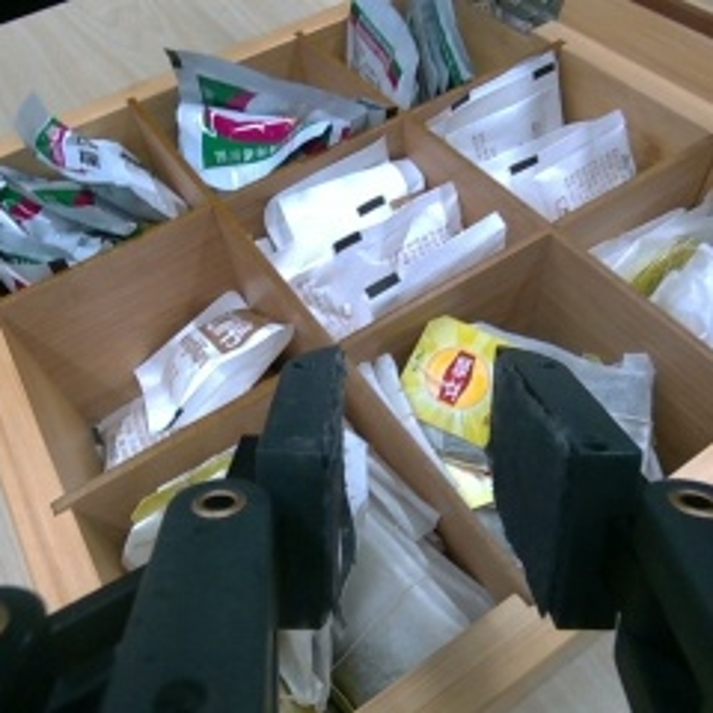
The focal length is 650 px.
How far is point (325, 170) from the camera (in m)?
0.206
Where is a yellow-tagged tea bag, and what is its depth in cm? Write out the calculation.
Location: (447, 375)
Endpoints: (437, 425), (476, 328)
Size in the image = sqrt((476 - 437)^2 + (425 - 328)^2) = 105 px
Actual size: about 2.7 cm
Distance from the camera = focal length * actual size / size in the image = 650 * 2.7 / 105 = 16.7 cm
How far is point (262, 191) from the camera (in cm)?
19.9
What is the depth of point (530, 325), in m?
0.200
